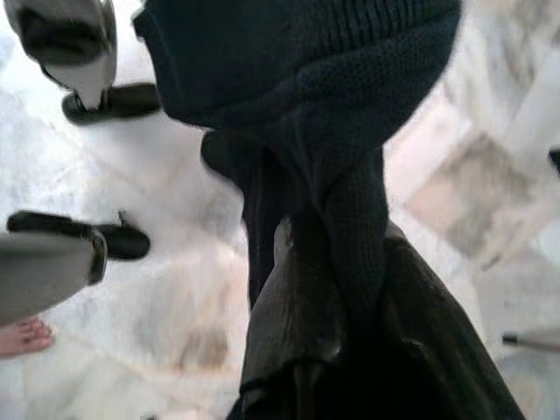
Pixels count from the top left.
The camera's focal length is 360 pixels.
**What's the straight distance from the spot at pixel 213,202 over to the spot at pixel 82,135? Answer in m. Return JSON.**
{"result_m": 0.284}

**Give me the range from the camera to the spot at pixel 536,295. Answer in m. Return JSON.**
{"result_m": 0.926}

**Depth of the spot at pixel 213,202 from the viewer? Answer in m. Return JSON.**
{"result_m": 0.754}

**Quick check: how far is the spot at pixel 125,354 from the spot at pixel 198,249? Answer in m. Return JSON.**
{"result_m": 0.252}

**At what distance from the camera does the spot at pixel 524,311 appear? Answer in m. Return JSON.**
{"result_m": 0.918}

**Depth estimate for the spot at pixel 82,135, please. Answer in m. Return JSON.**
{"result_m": 0.680}

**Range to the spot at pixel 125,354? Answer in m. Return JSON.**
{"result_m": 0.704}

